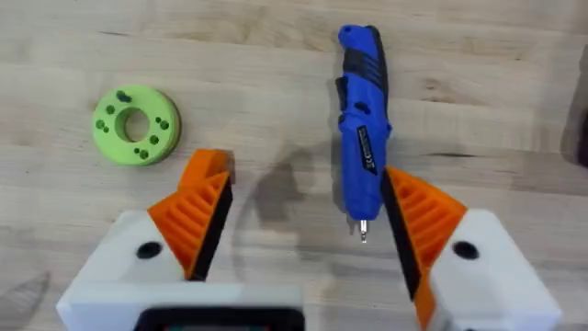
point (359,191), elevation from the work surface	4 cm
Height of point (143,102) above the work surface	2 cm
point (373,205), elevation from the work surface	4 cm
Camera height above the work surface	38 cm
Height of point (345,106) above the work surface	3 cm
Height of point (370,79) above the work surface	4 cm
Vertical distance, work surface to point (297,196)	0 cm
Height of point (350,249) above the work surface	0 cm
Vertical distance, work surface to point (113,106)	2 cm
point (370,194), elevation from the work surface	4 cm
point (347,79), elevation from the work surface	3 cm
